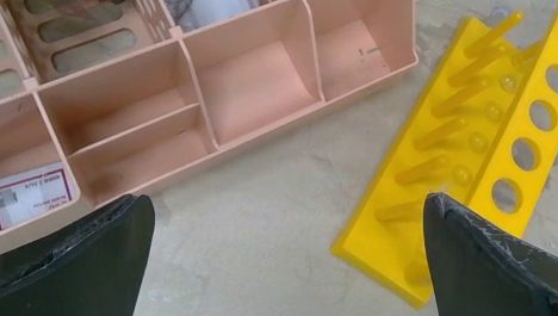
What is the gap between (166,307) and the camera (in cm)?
34.2

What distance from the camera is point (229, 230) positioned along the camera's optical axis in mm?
359

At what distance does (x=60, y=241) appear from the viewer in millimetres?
107

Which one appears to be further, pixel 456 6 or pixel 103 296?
pixel 456 6

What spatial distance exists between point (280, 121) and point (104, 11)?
0.154 meters

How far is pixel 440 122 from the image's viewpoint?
38.8 centimetres

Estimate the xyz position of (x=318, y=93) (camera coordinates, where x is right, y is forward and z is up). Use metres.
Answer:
(0.028, 0.347, 0.044)

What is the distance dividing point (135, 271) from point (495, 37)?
334mm

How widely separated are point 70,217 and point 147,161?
0.252ft

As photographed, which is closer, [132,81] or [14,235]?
[14,235]

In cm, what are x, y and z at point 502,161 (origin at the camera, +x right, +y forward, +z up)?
(13.7, 30.6, -0.2)

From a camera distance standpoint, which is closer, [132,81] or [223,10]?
[132,81]

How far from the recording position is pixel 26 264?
9.5cm

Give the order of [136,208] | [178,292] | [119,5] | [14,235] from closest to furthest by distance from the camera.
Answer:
1. [136,208]
2. [14,235]
3. [178,292]
4. [119,5]

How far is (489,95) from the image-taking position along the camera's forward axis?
1.203 ft

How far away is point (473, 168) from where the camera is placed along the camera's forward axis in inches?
13.57

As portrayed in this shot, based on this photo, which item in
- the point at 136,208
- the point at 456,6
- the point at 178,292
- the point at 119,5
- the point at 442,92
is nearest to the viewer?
the point at 136,208

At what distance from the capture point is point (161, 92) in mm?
353

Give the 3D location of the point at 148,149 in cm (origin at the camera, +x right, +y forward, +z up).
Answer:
(-8.7, 34.9, 0.6)

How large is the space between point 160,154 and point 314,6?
0.144 m

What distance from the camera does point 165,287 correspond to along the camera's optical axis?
34.4 cm

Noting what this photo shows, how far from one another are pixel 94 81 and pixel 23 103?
3.7cm

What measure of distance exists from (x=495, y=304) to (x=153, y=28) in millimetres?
310
